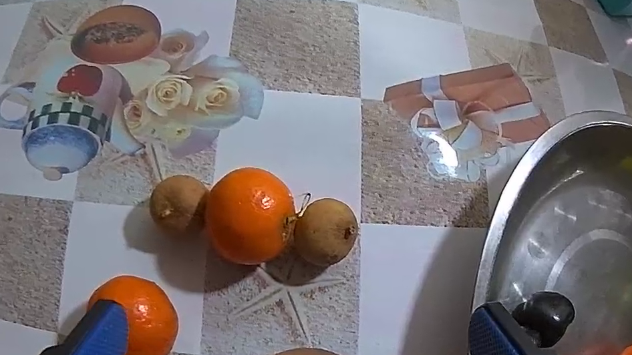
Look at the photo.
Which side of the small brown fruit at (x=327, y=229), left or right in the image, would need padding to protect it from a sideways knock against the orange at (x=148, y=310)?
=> Left
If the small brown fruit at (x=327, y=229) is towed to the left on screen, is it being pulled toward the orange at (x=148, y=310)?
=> Yes
